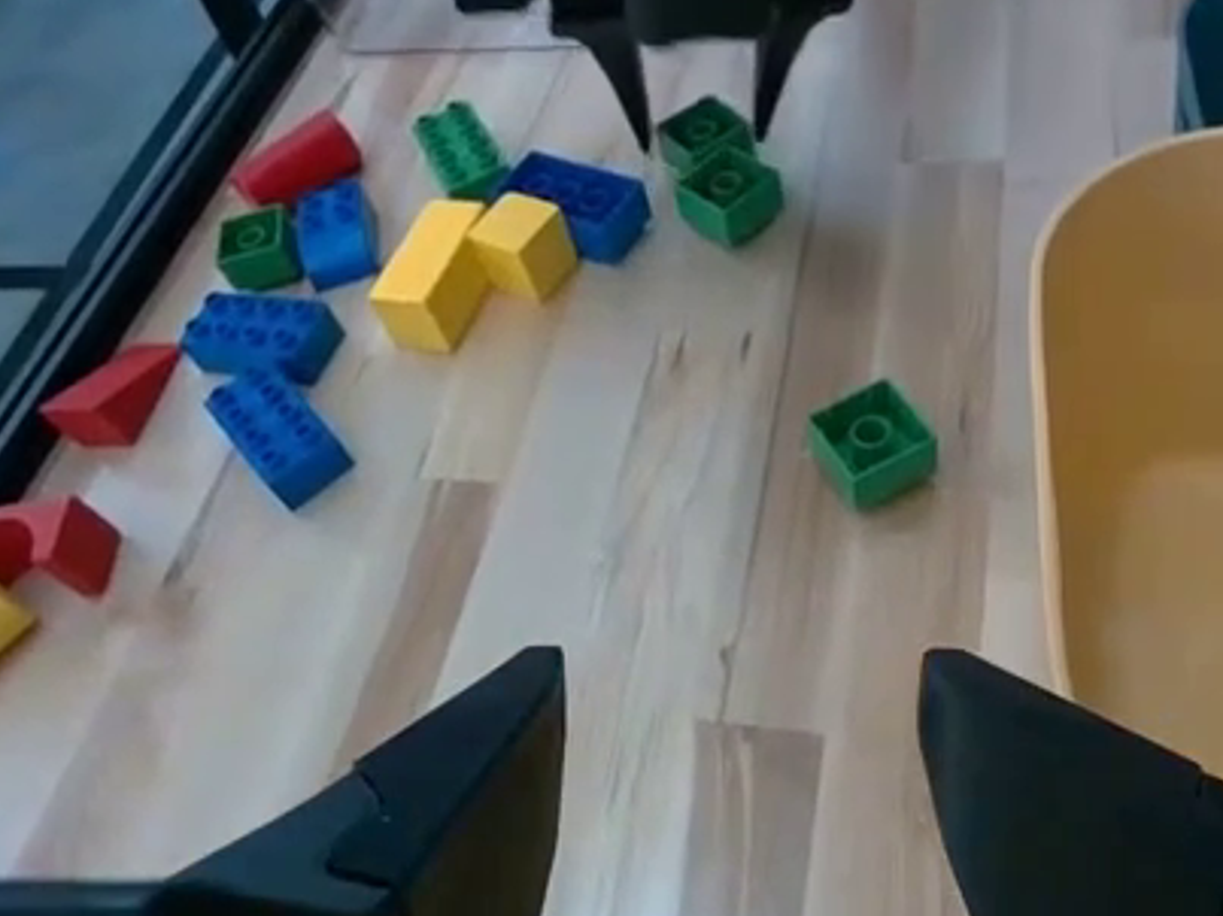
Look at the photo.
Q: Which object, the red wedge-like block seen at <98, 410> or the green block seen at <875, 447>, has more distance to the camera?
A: The red wedge-like block
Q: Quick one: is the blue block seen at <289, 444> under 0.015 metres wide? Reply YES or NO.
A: NO
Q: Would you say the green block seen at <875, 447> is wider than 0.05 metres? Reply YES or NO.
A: NO
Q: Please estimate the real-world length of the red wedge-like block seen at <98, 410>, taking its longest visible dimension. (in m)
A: 0.052 metres
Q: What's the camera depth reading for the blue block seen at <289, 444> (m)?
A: 0.380 metres
